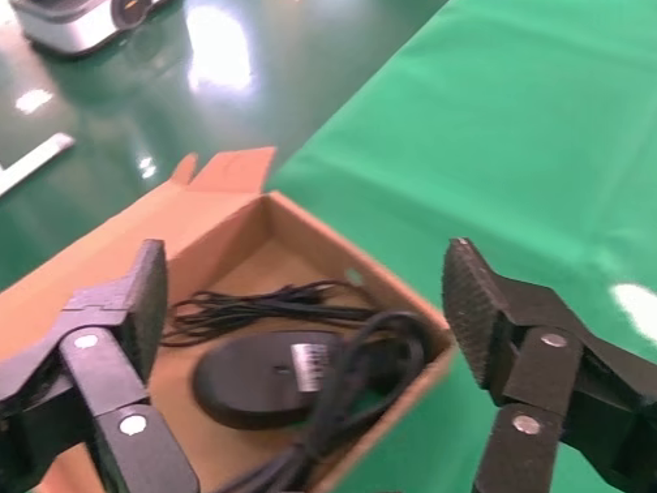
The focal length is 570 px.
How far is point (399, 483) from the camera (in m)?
0.34
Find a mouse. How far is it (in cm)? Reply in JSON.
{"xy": [261, 378], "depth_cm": 36.4}
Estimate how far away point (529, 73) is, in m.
0.55
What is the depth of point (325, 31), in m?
2.11
